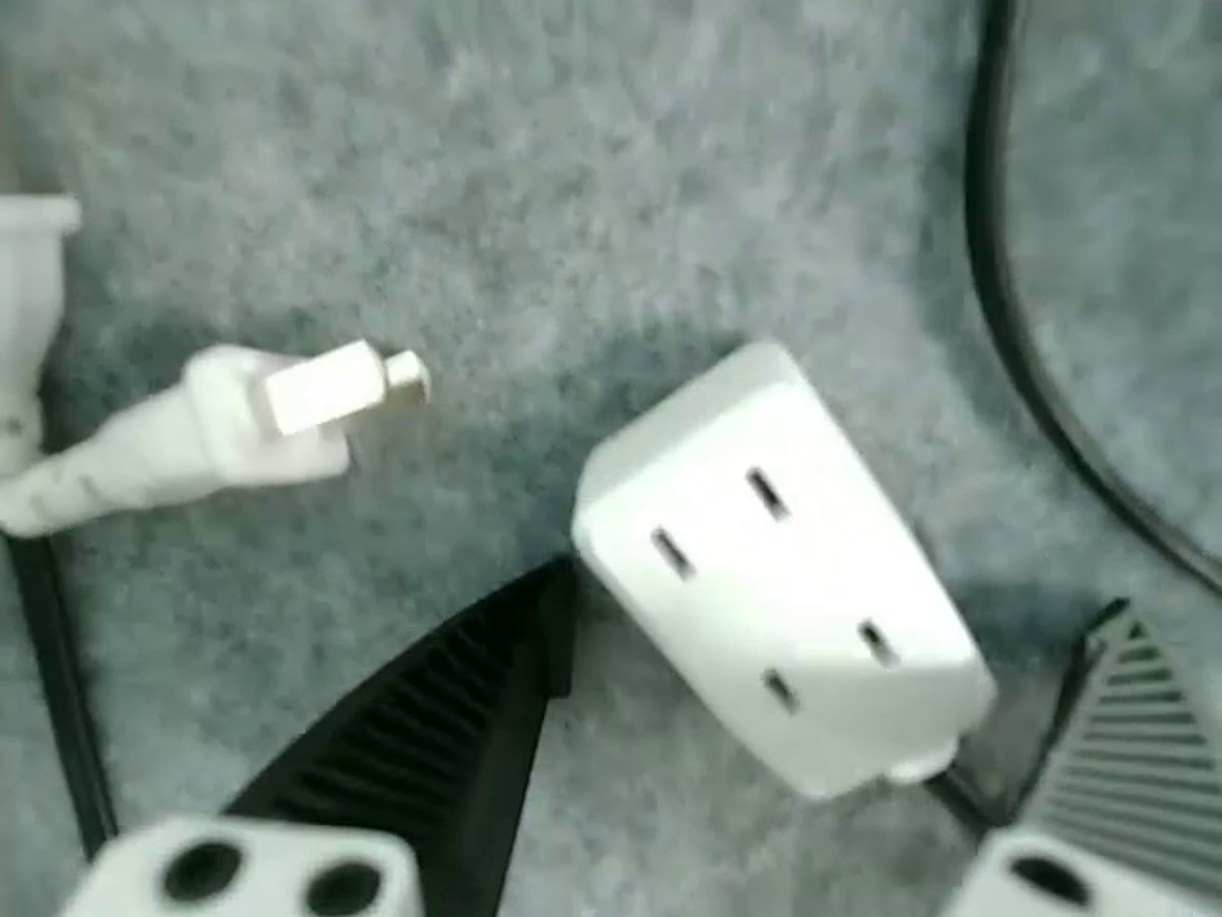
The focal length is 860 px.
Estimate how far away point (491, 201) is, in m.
0.095
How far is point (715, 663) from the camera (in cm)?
9.4
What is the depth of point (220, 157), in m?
0.096
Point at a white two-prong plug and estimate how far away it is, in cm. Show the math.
Pixel: (289, 409)
Edges: (194, 355), (221, 488)
Size in the image = sqrt((221 - 194)^2 + (488 - 355)^2) = 136 px
Actual size: about 1.5 cm
Distance from the camera = focal length * actual size / size in the image = 860 * 1.5 / 136 = 9.5 cm
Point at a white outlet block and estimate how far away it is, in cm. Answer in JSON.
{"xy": [783, 575], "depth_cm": 8.9}
